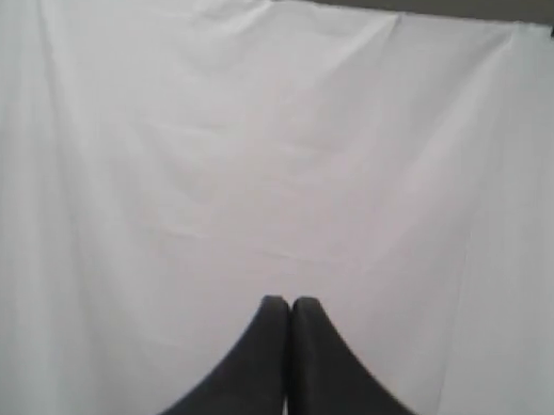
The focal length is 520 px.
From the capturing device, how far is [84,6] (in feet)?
4.063

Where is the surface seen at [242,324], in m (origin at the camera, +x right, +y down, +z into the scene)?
(-0.073, 0.250, 1.122)

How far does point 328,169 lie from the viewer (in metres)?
1.134

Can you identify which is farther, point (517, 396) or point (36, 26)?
point (36, 26)

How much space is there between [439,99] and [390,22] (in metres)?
0.202

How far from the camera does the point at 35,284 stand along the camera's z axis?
1155 millimetres

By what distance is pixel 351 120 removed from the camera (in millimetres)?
1140

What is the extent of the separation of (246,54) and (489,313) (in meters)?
0.757

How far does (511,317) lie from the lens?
1.065 m

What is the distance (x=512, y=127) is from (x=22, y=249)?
1082 millimetres

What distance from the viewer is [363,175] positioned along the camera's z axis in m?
1.125

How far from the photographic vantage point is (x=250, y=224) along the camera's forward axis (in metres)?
1.140

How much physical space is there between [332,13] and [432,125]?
335mm

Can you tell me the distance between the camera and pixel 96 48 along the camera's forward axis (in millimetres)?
1222

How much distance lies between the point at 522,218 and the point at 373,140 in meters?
0.342

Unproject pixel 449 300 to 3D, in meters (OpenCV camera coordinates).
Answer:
(0.353, 0.190, 1.081)

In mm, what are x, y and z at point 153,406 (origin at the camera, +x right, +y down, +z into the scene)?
(-261, 421, 1121)

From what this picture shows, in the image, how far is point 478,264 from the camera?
1.082 m

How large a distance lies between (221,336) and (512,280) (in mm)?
611
